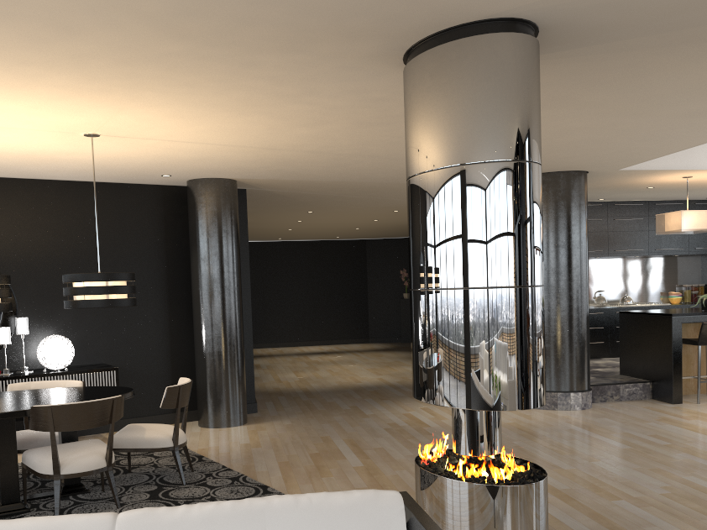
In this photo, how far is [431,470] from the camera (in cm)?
383

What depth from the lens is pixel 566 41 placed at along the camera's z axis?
12.9 ft

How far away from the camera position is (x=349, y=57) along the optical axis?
13.4ft

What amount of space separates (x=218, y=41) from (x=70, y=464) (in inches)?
117

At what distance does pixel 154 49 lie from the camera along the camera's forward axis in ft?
12.6

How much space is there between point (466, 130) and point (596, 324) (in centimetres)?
898

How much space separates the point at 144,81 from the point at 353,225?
10.7m

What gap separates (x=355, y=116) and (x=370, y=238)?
13770mm

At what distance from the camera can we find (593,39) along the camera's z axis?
12.8 feet

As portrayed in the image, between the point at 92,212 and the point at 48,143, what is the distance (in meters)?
2.13

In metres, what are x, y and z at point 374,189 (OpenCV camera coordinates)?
(0.27, -0.95, 9.57)

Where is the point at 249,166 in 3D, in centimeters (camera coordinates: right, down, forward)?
(-103, -97, 751)

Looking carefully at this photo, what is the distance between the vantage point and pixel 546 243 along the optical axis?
854cm

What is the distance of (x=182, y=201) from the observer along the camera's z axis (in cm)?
866

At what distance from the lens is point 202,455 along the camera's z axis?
674 centimetres

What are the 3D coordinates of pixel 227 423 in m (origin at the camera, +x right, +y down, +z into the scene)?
(-1.40, 1.75, 8.09)

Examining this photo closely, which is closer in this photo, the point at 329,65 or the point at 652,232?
the point at 329,65

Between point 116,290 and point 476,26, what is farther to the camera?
point 116,290

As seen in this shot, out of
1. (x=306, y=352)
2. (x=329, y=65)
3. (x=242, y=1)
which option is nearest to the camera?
(x=242, y=1)

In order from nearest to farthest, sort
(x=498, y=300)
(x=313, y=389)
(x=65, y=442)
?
1. (x=498, y=300)
2. (x=65, y=442)
3. (x=313, y=389)

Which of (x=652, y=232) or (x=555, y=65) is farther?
(x=652, y=232)

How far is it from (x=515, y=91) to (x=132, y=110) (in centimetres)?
272

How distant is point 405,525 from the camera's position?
2473 millimetres
